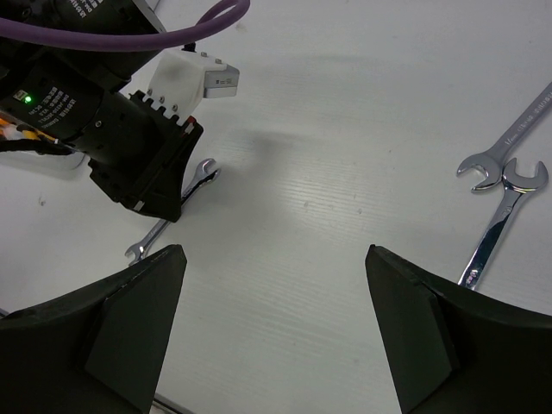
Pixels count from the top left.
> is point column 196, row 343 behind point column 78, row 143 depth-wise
Yes.
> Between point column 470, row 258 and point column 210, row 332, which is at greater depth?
Point column 210, row 332.
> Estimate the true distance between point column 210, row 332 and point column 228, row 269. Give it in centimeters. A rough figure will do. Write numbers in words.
Six centimetres.
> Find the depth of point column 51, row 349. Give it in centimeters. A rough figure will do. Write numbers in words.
Six centimetres.
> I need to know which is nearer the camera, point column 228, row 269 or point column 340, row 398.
Point column 340, row 398.
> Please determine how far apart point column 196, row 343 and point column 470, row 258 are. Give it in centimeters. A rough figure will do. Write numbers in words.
Twenty-six centimetres.
